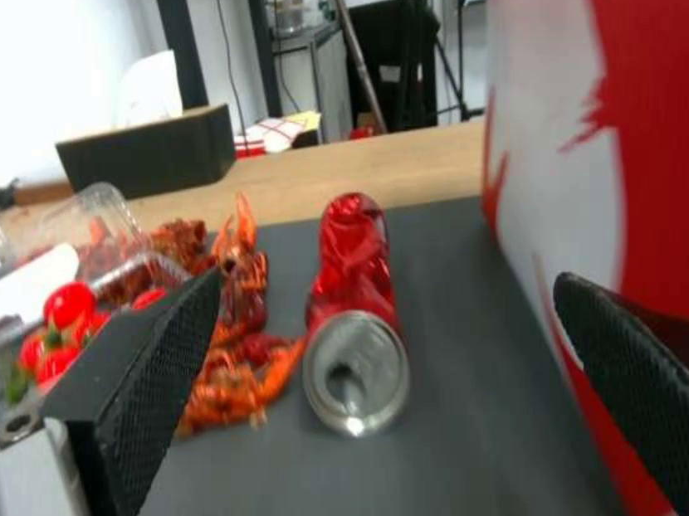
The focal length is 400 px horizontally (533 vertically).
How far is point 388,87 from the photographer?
8.245 feet

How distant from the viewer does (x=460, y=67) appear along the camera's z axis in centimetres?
239.4

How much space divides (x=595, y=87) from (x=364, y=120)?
2651 millimetres

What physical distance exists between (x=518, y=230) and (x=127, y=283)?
304 mm

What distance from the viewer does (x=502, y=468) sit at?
185 mm

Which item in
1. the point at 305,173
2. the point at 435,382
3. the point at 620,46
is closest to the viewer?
the point at 620,46

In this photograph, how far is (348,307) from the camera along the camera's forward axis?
21.0 centimetres

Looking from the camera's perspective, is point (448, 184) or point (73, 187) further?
point (73, 187)

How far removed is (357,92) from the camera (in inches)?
104.90

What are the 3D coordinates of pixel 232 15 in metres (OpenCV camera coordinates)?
(-0.299, -0.485, 1.062)

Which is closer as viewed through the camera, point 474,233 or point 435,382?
point 435,382

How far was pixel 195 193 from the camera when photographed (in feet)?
1.904

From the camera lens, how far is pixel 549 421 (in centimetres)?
19.8

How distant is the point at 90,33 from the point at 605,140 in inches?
29.68

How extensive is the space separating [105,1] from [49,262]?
47.5 cm

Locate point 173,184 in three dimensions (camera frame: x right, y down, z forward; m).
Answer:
(-0.256, -0.082, 0.597)

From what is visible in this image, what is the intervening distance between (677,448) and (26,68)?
0.803 m

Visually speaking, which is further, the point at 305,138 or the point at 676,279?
the point at 305,138

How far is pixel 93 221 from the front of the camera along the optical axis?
0.393 metres

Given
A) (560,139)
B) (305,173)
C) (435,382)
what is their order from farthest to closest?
(305,173), (435,382), (560,139)

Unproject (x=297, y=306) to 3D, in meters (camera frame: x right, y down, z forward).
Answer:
(-0.038, 0.029, 0.321)

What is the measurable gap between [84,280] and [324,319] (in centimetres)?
26.4

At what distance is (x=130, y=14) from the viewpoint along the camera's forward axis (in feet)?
2.381
